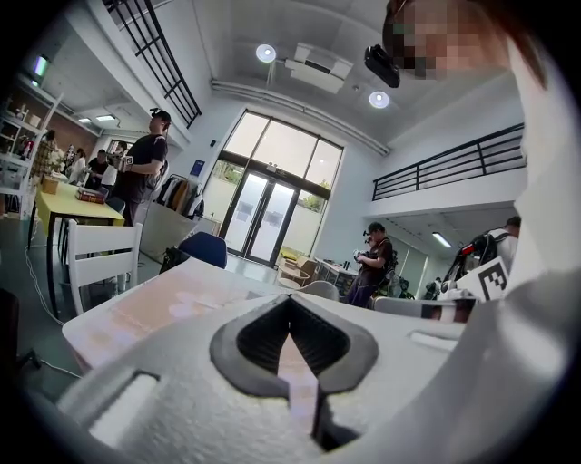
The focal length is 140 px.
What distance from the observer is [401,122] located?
2973mm

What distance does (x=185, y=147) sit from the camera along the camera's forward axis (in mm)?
3032

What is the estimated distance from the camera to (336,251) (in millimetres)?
3861

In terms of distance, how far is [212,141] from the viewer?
10.385 feet

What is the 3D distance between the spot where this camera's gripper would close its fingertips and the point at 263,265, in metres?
3.961

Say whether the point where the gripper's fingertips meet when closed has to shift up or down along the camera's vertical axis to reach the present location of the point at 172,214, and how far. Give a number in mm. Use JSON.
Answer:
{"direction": "up", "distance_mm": 342}

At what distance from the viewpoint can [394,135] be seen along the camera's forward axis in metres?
3.355

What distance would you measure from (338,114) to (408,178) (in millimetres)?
2808

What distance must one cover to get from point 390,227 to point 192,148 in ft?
22.037

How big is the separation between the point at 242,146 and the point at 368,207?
431.4cm

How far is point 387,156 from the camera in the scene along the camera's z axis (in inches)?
149.83

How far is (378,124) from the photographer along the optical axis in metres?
3.568

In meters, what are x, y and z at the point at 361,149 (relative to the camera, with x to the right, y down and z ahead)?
(2.449, -2.751, 4.021)

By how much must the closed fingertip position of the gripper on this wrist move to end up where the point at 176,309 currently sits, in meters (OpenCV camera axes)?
(-0.338, 0.182, 0.187)

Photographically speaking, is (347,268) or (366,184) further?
(366,184)

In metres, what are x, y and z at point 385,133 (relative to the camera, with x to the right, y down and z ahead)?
(3.276, -3.299, 3.613)

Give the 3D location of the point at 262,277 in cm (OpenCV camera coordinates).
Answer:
(-62.7, 111.6, 299.0)

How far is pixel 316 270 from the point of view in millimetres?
3105

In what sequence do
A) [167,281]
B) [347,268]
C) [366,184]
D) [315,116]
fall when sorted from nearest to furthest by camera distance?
[167,281] → [347,268] → [315,116] → [366,184]

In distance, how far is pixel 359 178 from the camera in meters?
3.997

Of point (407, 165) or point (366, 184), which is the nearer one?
point (407, 165)

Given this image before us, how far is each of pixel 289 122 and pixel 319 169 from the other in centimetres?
187.1

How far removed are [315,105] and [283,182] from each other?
2651 millimetres

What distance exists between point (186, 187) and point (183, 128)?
1.653 metres

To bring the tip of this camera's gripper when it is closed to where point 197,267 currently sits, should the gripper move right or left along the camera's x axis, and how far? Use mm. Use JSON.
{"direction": "left", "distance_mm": 482}

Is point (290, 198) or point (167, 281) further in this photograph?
point (290, 198)

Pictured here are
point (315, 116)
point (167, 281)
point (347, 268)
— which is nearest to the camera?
point (167, 281)
